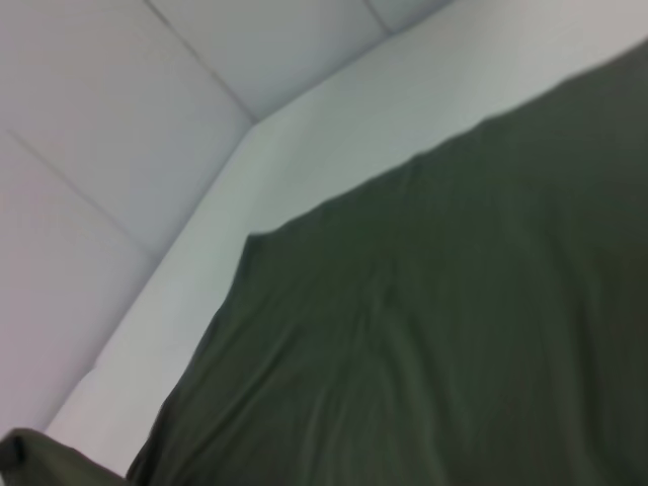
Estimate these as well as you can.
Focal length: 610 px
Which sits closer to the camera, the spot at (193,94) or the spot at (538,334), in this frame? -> spot at (538,334)
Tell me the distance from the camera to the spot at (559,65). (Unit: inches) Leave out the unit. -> 23.2
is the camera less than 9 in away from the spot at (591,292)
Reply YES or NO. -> NO
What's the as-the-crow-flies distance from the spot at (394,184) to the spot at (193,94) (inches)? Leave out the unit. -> 27.1
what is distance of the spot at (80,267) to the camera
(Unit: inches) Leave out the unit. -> 39.3
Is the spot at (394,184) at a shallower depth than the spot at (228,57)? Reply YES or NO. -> YES
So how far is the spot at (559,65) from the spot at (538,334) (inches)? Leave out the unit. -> 12.7
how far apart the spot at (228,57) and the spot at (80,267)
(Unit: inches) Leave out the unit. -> 19.3
